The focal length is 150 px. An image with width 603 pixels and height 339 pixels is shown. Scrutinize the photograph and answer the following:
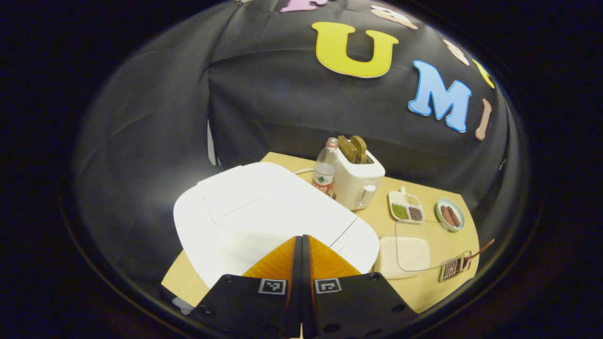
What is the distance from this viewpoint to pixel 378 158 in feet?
2.150

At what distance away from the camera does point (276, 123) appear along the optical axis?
0.634m

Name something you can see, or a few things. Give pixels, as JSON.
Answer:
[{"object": "small round plate", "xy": [450, 215]}]

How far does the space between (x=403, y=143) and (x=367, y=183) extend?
377mm

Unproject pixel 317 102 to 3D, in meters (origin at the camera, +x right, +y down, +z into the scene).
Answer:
(0.061, -0.324, 0.541)

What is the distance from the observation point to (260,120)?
0.633 m

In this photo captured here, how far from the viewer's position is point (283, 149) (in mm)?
726

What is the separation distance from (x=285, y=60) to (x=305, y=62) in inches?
3.08

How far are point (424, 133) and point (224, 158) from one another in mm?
1081

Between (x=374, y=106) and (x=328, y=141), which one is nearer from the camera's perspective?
(x=328, y=141)

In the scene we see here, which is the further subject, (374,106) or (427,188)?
(427,188)

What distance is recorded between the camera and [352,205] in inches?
18.57

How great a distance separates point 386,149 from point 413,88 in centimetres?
36.2

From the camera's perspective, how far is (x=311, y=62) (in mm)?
425

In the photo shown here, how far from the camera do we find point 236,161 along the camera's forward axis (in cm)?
81.7

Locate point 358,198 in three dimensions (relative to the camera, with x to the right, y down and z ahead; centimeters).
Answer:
(17.8, 8.9, 44.8)

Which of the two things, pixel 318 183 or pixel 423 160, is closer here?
pixel 318 183

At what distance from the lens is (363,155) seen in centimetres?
44.6
